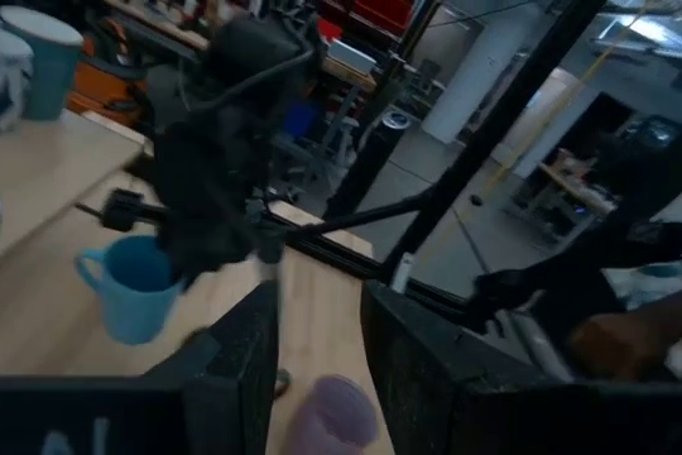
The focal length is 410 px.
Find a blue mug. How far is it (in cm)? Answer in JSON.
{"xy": [121, 290], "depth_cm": 39.6}
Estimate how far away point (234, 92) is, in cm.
30.8
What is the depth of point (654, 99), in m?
4.669
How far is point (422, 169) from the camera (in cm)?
460.4
